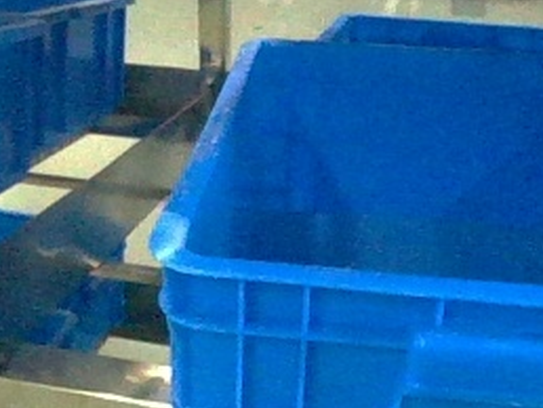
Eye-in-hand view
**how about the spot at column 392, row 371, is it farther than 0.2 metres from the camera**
yes

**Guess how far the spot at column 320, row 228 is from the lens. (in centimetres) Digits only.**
76.4

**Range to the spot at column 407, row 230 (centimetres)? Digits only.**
76.7

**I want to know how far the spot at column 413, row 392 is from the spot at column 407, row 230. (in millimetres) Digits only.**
429

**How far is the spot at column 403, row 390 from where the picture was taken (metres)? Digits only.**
0.358

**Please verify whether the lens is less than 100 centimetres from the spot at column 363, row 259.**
yes

